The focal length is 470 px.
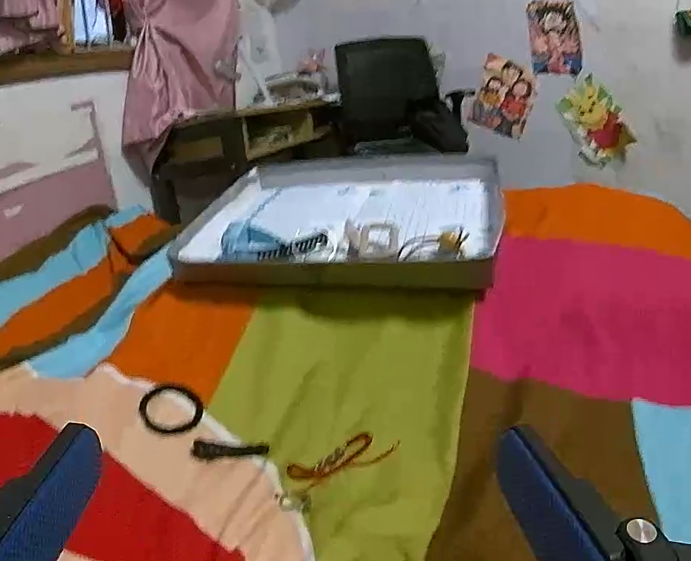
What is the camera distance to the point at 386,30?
6.756 feet

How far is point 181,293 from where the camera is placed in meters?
0.489

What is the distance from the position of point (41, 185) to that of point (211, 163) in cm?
50.0

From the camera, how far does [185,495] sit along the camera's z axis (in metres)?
0.284

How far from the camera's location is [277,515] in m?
0.269

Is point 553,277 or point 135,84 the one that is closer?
point 553,277

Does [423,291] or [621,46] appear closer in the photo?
[423,291]

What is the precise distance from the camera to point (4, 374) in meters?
0.425

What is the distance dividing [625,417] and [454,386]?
0.141 m

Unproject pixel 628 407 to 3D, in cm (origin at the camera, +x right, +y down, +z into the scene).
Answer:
(22.1, 9.5, 30.6)

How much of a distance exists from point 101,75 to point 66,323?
2.860 ft

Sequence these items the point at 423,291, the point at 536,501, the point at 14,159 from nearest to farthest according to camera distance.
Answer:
the point at 536,501 < the point at 423,291 < the point at 14,159

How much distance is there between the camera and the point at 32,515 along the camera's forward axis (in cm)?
6.5

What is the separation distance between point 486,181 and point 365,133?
1450mm

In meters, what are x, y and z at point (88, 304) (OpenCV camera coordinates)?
(-0.476, 0.044, 0.782)

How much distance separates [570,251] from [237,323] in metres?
0.333

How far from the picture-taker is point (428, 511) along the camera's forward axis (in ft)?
0.902

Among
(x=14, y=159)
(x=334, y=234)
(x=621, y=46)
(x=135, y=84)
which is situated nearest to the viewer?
(x=334, y=234)

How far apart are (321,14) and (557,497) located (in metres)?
2.469

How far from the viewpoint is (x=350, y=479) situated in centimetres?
30.8

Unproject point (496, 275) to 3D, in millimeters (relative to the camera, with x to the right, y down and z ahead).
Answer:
(140, -5, 418)

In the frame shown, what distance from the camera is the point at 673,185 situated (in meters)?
1.855

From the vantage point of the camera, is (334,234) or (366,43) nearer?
(334,234)
